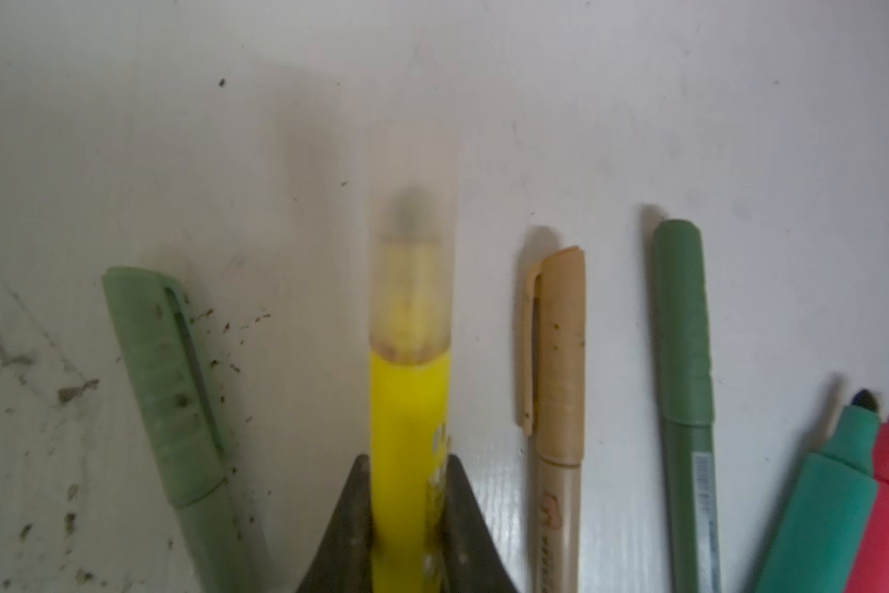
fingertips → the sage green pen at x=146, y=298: 81 millimeters
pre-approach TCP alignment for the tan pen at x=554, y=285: right 43 millimeters, up 38 millimeters
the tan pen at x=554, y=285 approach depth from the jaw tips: 29 millimeters
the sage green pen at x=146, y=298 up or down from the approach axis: up
